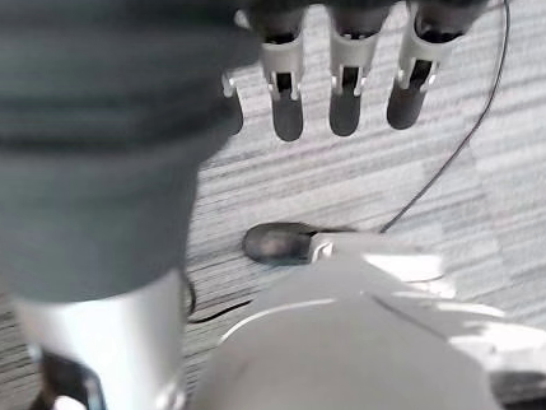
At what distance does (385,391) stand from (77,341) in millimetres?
79

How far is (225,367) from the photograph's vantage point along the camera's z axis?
12.1cm

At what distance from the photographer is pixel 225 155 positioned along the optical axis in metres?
0.574

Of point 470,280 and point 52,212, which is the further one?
point 470,280

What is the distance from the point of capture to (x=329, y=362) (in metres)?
0.116

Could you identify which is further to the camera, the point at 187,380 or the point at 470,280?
the point at 470,280

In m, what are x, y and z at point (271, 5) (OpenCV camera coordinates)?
(0.000, -0.039, 0.083)

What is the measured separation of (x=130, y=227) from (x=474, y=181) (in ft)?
2.157

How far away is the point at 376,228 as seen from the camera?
1.972 ft

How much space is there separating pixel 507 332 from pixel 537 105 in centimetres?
59.6

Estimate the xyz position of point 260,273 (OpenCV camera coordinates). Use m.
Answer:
(-0.019, 0.099, 0.570)

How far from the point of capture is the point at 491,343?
0.148 metres

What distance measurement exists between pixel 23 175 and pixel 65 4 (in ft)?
0.061

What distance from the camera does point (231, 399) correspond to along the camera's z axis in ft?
0.335

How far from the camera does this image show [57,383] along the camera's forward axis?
6.2 cm

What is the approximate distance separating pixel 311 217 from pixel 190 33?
21.41 inches

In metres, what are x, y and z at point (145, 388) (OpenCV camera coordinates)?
(-0.021, 0.031, 0.065)

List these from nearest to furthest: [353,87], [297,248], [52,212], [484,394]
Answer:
1. [52,212]
2. [484,394]
3. [353,87]
4. [297,248]

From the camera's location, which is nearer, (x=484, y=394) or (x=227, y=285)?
(x=484, y=394)

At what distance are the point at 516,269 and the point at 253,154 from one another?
443 millimetres

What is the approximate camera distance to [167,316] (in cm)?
6.4

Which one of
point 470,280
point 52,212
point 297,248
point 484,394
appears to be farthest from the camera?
point 470,280

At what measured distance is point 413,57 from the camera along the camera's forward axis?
137 millimetres
